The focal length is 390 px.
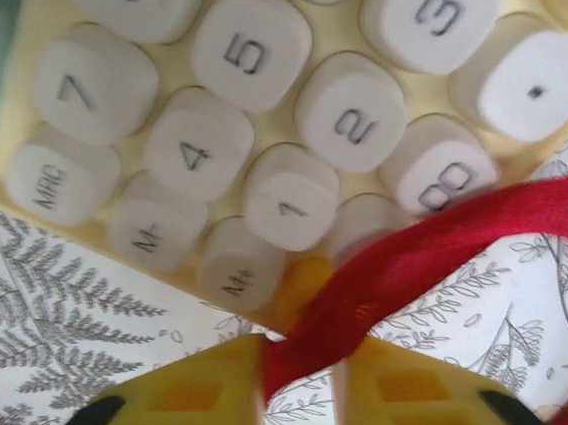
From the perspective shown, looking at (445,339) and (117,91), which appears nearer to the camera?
(117,91)

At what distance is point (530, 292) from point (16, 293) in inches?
5.80

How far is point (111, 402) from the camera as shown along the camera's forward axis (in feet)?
0.210

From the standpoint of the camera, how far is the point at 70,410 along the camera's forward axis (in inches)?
5.59

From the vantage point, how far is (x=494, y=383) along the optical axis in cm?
6.5

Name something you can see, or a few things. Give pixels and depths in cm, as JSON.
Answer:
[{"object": "pale yellow calculator", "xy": [271, 53], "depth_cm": 5.7}]

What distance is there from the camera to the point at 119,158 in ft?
0.228

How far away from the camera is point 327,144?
0.205ft

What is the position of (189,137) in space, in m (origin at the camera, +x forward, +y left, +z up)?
(0.064, 0.015, 0.012)

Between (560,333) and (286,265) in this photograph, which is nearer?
(286,265)

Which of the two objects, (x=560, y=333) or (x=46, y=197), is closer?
(x=46, y=197)

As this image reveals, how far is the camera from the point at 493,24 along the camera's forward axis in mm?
52

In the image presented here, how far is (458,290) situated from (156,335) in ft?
0.296

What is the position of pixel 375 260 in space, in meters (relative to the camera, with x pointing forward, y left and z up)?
(0.067, -0.016, -0.008)

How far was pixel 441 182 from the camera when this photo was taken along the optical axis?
63 millimetres

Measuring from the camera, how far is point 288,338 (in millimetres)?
78

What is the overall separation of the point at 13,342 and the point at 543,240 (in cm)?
15.9
